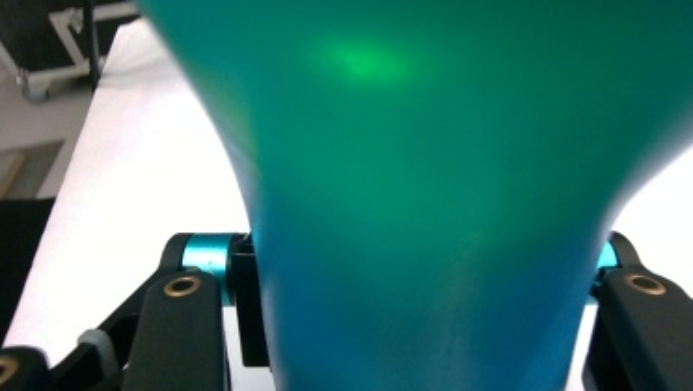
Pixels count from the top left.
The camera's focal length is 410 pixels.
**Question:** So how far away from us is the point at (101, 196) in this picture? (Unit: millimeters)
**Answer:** 239 mm.

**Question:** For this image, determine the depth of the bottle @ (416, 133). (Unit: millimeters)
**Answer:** 46 mm.

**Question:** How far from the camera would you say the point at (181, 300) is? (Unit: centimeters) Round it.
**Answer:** 7 cm.

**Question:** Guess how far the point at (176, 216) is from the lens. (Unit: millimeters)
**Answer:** 221 mm.

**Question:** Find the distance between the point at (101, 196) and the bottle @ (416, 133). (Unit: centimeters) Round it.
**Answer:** 25 cm.

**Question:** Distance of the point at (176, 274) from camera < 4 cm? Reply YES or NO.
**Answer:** NO.

